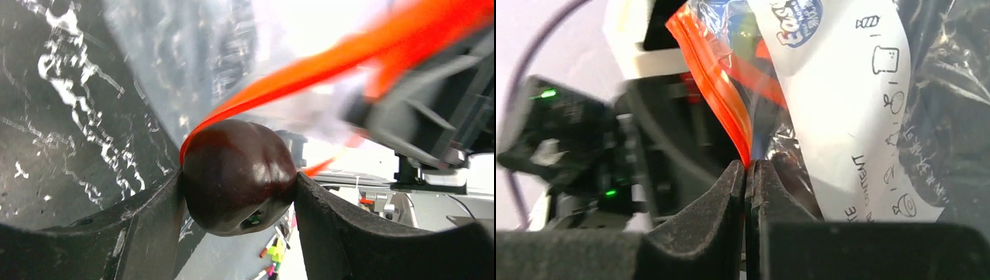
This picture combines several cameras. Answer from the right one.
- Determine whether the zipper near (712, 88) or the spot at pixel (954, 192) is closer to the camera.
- The zipper near (712, 88).
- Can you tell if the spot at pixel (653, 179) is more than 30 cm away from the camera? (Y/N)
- N.
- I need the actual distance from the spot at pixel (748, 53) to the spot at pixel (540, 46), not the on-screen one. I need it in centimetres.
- Approx. 58.1 cm.
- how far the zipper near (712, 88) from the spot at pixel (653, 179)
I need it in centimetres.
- Approx. 8.2 cm.
